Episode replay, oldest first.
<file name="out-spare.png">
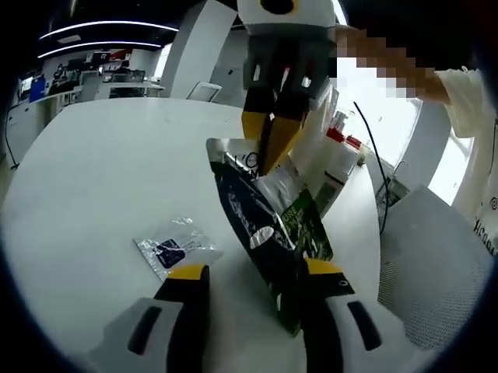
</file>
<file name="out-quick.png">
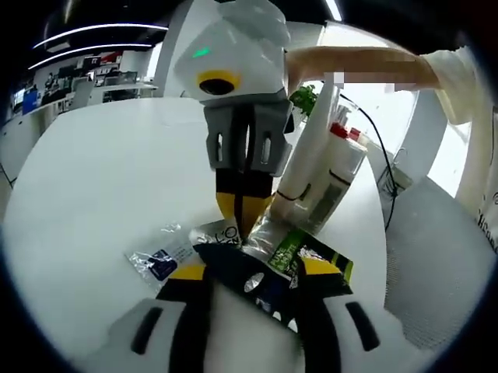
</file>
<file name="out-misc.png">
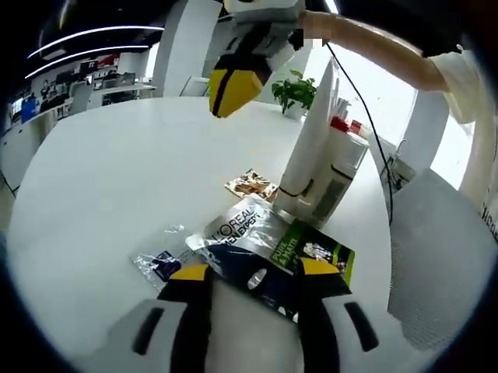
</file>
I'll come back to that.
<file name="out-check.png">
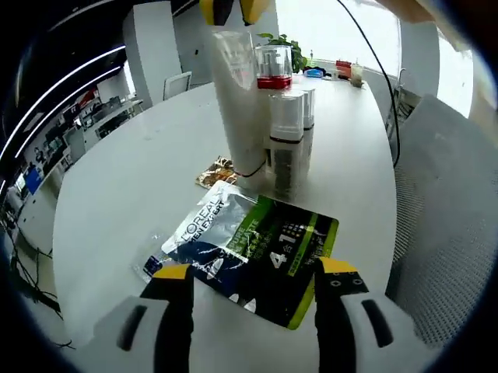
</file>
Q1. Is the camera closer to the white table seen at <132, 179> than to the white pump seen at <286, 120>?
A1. nope

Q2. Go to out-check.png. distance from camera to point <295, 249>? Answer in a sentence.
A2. Point <295, 249> is at a depth of 5.6 inches.

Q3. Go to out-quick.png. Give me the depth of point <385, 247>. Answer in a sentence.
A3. Seen from the camera, point <385, 247> lies at a depth of 8.0 inches.

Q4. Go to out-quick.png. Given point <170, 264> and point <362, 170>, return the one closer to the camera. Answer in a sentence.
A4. Looking at point <170, 264> and point <362, 170>, what sits nearer the lens is point <170, 264>.

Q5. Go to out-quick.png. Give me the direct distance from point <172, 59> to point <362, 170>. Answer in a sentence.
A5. As the crow flies, point <172, 59> to point <362, 170> is 110.8 inches.

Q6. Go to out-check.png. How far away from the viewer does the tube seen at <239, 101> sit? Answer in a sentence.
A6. The distance from the camera to the tube seen at <239, 101> comes out to 5.0 inches.

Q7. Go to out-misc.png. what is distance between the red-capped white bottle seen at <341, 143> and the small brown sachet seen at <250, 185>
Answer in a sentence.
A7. The segment joining the red-capped white bottle seen at <341, 143> and the small brown sachet seen at <250, 185> has a length of 5.4 inches.

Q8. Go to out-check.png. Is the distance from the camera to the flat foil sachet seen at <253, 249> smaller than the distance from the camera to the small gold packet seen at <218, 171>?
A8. yep

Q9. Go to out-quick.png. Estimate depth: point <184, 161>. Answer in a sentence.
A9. Looking through the camera, point <184, 161> is about 10.0 inches away.

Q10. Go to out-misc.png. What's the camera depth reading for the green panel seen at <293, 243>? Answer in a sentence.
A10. The depth of the green panel seen at <293, 243> is 6.4 inches.

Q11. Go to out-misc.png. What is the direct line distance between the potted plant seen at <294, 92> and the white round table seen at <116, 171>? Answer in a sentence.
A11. From the potted plant seen at <294, 92> to the white round table seen at <116, 171> it is 39.5 inches.

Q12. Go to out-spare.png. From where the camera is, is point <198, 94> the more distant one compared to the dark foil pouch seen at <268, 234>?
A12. yep

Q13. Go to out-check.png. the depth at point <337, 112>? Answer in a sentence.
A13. Looking through the camera, point <337, 112> is about 15.3 inches away.

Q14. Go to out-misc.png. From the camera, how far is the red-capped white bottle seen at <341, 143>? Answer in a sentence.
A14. The distance from the camera to the red-capped white bottle seen at <341, 143> comes out to 5.9 inches.

